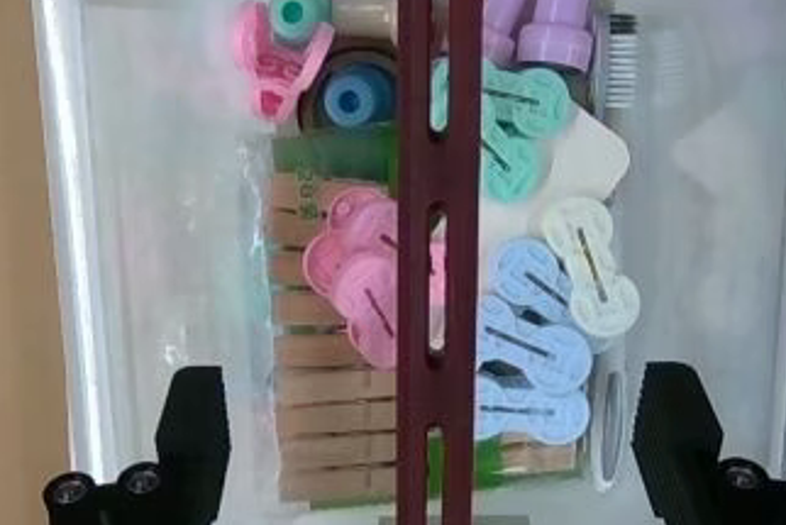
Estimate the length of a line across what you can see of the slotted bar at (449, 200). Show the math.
Actual span ≈ 1.7 cm
Edge pixels: (399, 199), (477, 201)
Apparent span = √((477 - 399)² + (201 - 199)²) = 78 px
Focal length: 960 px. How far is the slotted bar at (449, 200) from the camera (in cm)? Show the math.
Distance = focal length · actual span / apparent span = 960 · 1.7 / 78 = 20.9 cm
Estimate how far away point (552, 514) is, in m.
0.406
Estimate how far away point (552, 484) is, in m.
0.405
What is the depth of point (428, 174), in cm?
21.0
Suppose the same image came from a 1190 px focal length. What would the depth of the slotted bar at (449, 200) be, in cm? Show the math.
Distance = focal length · actual span / apparent span = 1190 · 1.7 / 78 = 25.9 cm
